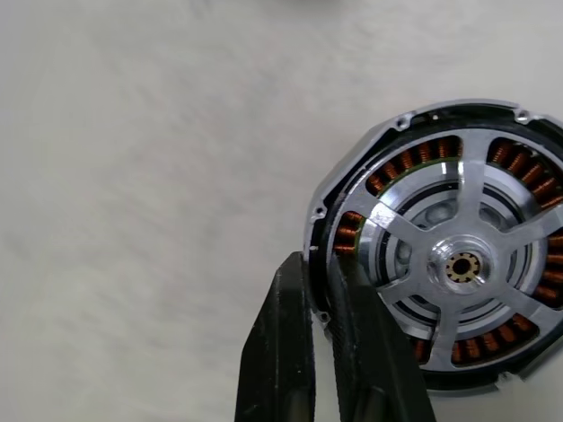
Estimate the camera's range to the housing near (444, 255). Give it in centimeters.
8.9 cm
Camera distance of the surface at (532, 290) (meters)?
0.094 m
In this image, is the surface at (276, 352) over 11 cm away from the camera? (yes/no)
No
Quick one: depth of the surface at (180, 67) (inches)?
5.8 in
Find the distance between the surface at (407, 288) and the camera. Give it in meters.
0.091 m
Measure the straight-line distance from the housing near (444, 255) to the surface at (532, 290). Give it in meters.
0.028 m
